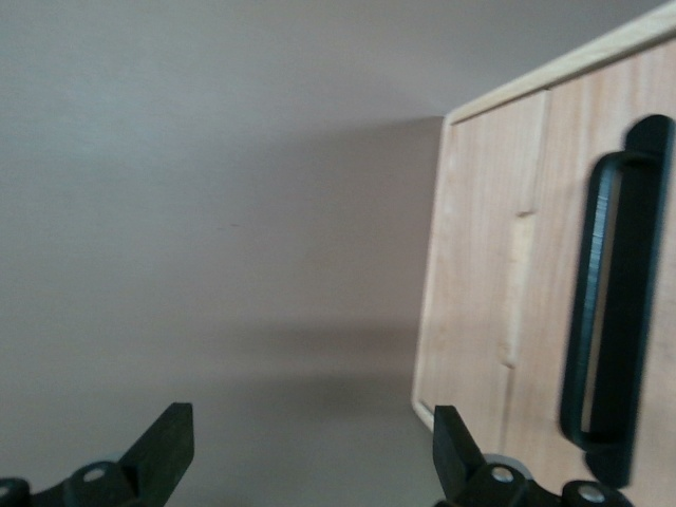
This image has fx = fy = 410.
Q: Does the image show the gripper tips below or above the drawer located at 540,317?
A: below
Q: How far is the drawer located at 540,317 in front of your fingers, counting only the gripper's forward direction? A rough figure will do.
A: approximately 125 millimetres
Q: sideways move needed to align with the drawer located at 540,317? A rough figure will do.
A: right by 154 millimetres
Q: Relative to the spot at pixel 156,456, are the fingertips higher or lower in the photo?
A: higher
